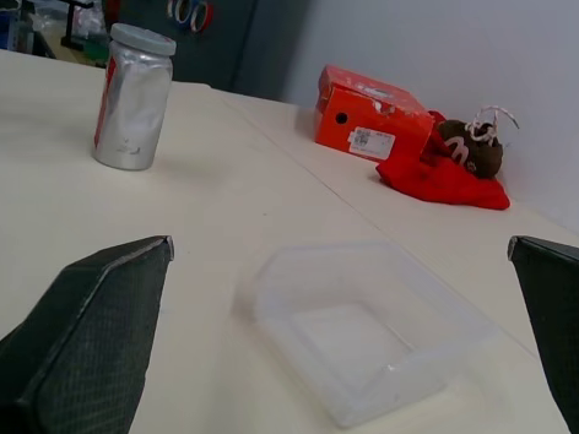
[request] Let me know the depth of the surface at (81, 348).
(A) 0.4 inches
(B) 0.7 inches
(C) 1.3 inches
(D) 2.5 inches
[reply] (D)
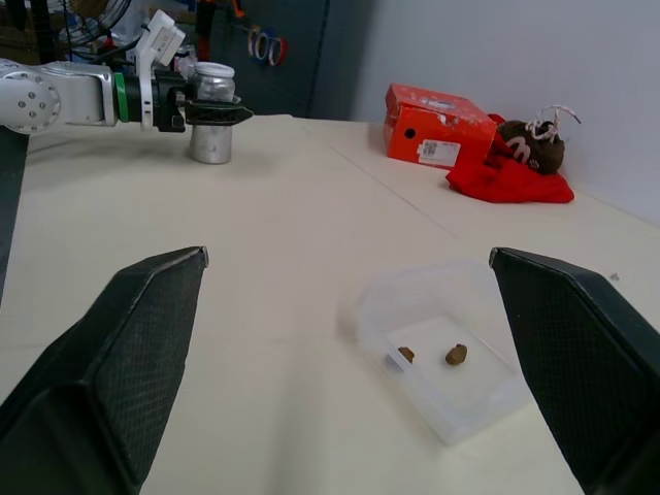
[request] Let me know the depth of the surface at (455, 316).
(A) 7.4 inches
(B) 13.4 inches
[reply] (B)
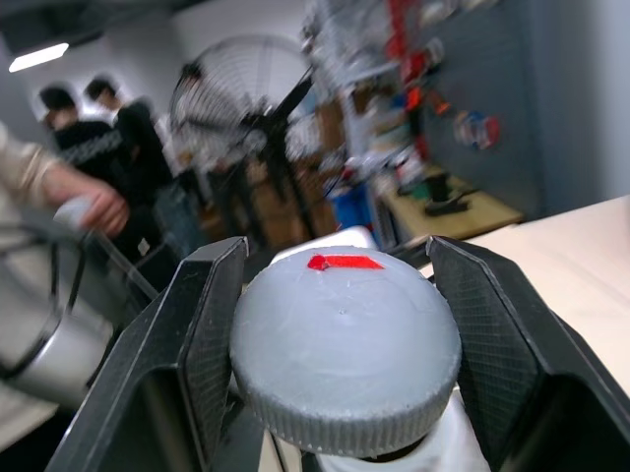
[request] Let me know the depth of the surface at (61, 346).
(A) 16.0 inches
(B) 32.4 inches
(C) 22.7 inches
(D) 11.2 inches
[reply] (D)
